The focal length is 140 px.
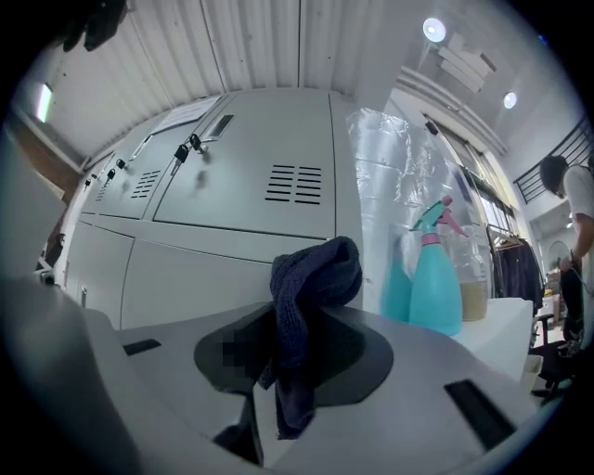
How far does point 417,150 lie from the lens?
0.327 meters

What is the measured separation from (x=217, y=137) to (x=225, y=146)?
0.139 feet

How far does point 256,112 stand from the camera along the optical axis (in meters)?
0.239

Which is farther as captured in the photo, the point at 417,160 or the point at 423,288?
the point at 417,160

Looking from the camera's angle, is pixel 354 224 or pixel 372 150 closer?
pixel 354 224

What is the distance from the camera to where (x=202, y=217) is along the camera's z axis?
0.517ft

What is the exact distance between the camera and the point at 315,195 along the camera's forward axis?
0.550ft

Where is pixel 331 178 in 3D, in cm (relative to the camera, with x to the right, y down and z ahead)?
(4.6, -7.6, 17.7)

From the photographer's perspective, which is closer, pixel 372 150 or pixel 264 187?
pixel 264 187

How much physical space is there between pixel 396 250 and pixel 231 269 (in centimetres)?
27.0

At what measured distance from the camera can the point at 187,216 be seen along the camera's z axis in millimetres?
158

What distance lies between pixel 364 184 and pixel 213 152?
0.299 meters

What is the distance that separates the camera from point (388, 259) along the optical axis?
22.4 cm

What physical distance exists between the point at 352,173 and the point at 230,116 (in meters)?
0.293

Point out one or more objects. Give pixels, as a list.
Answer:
- cloth (311, 298)
- teal spray bottle (436, 278)

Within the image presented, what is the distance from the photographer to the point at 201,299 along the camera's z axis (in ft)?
0.414

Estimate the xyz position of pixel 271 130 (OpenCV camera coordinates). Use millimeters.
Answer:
(-46, -187, 214)

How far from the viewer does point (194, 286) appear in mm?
130
